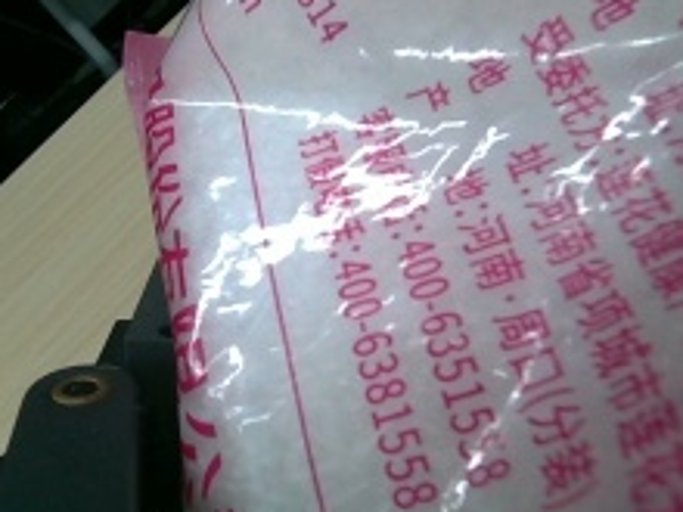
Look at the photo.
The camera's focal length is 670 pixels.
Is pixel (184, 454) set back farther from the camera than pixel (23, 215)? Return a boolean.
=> False
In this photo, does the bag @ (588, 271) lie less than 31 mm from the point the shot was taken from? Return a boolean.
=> False
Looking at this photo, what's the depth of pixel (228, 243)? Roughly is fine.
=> 83 mm
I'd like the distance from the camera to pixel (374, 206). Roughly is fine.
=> 82 mm
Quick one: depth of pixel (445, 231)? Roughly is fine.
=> 79 mm
